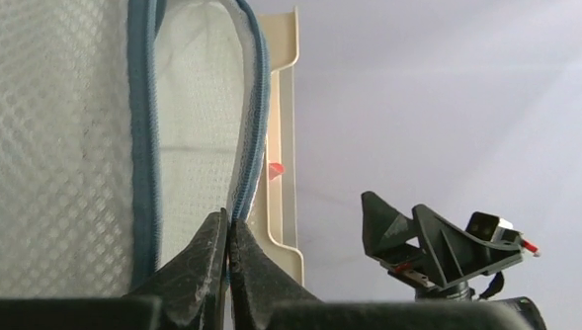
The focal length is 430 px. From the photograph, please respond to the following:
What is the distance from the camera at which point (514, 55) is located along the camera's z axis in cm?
89.9

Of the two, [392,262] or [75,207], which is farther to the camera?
[392,262]

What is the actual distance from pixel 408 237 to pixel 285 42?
0.269 m

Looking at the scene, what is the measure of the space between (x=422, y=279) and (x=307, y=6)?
622 millimetres

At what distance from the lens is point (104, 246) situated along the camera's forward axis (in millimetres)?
123

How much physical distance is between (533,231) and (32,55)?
0.924 m

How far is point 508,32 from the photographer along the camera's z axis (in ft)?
2.963

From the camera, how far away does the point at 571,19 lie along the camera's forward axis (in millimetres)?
906

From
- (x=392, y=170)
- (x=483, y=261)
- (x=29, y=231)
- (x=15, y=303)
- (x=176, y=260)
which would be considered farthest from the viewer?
(x=392, y=170)

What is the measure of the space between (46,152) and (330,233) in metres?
0.758

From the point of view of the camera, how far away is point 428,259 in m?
0.443

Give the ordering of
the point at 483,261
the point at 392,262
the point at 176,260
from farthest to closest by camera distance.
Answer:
the point at 392,262
the point at 483,261
the point at 176,260

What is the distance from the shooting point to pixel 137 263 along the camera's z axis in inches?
4.95

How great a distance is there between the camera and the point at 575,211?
870 millimetres

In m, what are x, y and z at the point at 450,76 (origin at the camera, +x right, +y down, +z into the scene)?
(0.309, -0.174, 0.891)

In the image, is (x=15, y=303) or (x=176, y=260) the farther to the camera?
(x=176, y=260)

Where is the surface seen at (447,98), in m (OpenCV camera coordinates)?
(0.302, -0.130, 0.887)

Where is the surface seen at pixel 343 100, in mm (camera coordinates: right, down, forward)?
(101, -129, 880)

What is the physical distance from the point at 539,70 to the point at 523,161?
0.181 metres

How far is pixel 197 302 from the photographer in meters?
0.072

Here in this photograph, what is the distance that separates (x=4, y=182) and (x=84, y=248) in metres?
0.031

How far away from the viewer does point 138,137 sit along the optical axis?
127 mm

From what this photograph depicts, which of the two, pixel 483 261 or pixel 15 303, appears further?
pixel 483 261
